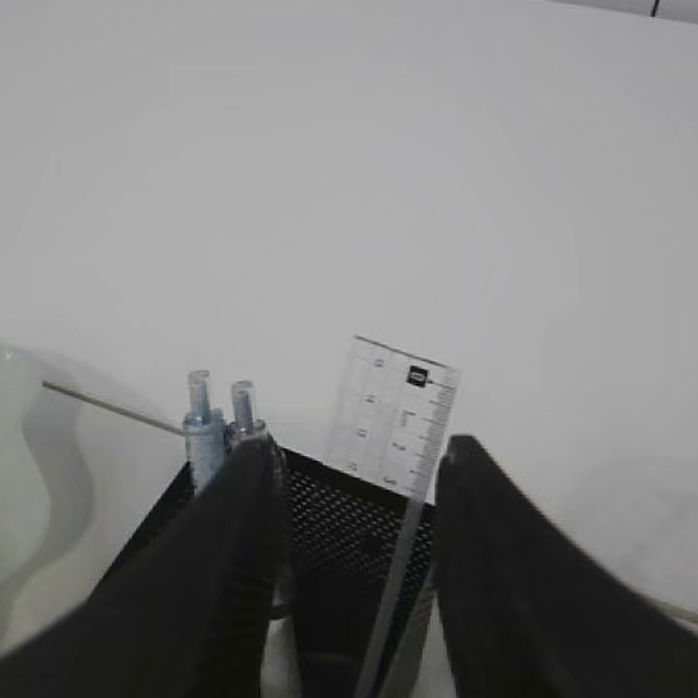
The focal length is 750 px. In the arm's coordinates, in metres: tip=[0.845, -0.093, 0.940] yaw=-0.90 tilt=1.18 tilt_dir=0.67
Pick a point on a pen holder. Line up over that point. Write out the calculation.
Pen holder: at (328, 551)
Spot straight below the gripper: (344, 688)
Offset right in the image ~ -0.005 m
Offset up in the image ~ 0.027 m
Image right, in the arm's axes = (cos(yaw), sin(yaw)) = (cos(-0.90), sin(-0.90)) = (0.622, -0.783)
Image up, in the arm's axes = (-sin(yaw), cos(yaw)) = (0.783, 0.622)
Move = offset right * image right + offset up * image up = -0.005 * (0.622, -0.783) + 0.027 * (0.783, 0.622) = (0.018, 0.021) m
Goal = tip + move = (0.845, -0.093) + (0.018, 0.021) = (0.863, -0.072) m
Distance to move = sqrt(0.018**2 + 0.021**2) = 0.028 m
Lined up before the move (within 0.02 m)? 0.028 >= 0.02, so no
